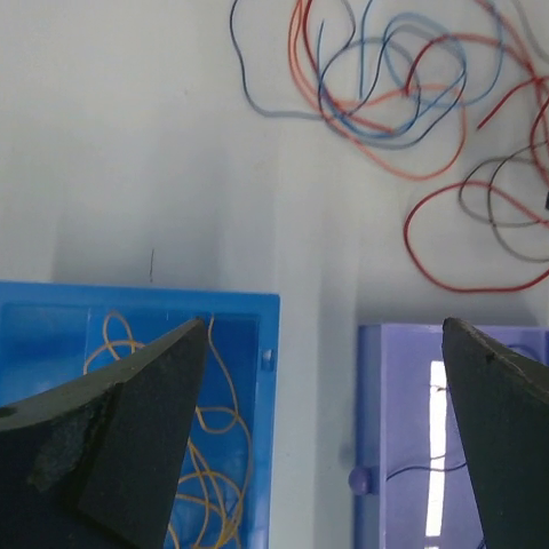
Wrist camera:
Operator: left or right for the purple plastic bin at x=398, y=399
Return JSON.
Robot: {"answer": "right"}
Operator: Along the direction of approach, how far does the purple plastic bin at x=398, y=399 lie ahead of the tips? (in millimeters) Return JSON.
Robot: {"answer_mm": 71}
